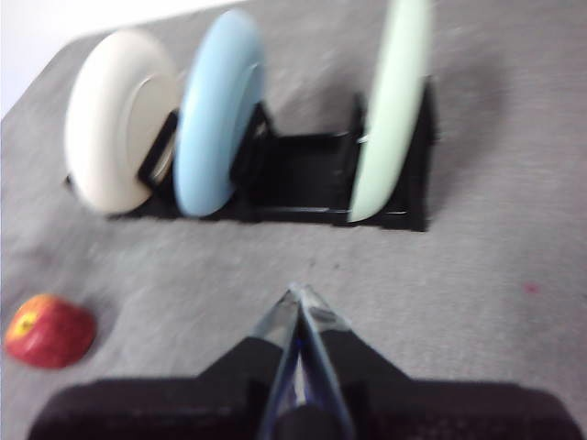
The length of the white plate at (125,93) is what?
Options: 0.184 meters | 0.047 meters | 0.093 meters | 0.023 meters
0.184 meters
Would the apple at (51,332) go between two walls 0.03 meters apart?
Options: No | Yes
No
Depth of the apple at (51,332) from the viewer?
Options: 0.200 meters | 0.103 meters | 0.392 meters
0.392 meters
